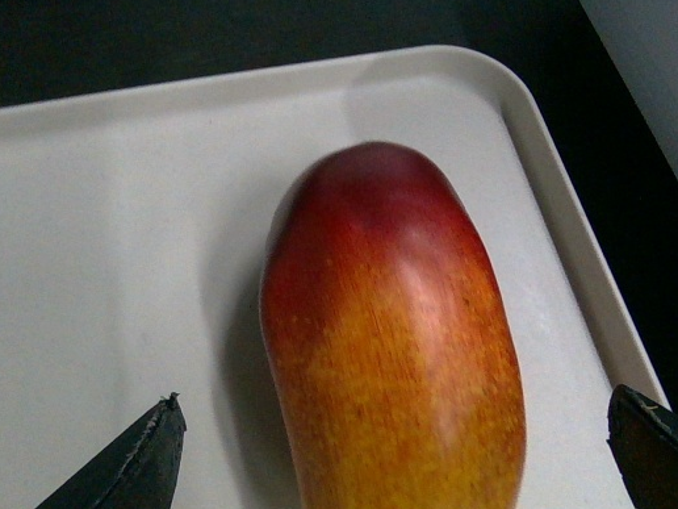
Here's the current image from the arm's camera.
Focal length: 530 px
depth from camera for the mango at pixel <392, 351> Approximately 10.8 centimetres
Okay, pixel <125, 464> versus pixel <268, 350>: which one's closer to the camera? Pixel <125, 464>
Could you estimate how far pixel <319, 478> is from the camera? Approximately 11.0 centimetres
